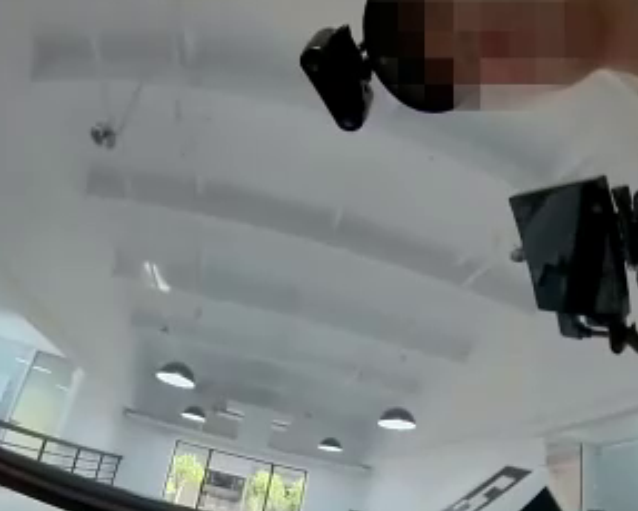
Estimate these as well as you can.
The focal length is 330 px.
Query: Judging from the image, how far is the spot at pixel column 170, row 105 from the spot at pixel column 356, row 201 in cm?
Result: 187 cm
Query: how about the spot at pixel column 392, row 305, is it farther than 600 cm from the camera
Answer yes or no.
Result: No
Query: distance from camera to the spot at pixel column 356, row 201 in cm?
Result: 335 cm
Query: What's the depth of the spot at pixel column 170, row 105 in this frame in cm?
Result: 264 cm
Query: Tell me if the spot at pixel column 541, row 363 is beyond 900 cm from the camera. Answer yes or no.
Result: No
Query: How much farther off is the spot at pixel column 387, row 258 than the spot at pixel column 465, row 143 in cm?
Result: 110 cm
